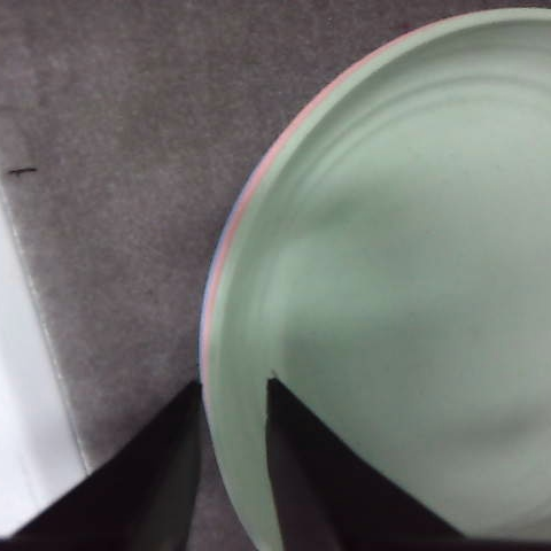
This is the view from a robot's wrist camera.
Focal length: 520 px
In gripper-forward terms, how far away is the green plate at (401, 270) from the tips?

The forward distance from the fingertips along the gripper's axis to the green plate at (401, 270) is 2.0 inches.

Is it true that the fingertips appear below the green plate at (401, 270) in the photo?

Yes.

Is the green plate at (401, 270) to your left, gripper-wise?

No.

